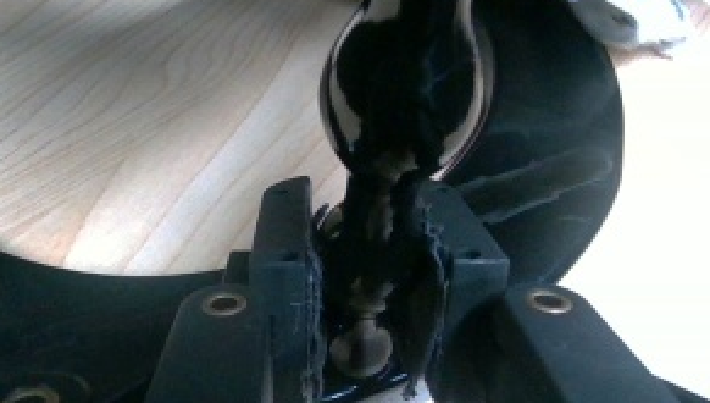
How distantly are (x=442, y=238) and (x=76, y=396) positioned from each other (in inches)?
2.21

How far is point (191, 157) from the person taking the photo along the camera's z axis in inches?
6.10

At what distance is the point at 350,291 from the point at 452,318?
0.063 feet

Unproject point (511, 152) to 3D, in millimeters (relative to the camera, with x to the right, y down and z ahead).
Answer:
(45, -14, 160)

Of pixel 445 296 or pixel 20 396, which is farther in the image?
pixel 445 296

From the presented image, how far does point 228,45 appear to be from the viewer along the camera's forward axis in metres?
0.190

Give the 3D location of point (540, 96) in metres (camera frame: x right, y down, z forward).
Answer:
(0.059, -0.033, 0.177)

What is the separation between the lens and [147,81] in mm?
175

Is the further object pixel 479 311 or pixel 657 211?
pixel 657 211

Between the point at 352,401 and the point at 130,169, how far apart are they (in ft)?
0.317

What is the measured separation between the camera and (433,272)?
83 mm

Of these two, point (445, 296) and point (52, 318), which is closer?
point (445, 296)

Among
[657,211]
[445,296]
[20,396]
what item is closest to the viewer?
[20,396]

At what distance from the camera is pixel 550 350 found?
2.61 inches

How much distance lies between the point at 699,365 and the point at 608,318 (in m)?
0.021

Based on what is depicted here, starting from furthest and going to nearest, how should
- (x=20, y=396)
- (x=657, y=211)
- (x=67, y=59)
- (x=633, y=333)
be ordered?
(x=67, y=59)
(x=657, y=211)
(x=633, y=333)
(x=20, y=396)

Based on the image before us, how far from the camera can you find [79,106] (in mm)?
165

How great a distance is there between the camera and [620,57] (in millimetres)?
198

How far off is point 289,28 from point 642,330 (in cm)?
15.0

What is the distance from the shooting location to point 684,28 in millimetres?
205

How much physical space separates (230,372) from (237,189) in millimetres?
93

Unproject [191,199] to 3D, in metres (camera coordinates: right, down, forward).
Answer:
(-0.046, -0.001, 0.145)

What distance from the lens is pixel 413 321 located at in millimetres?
89
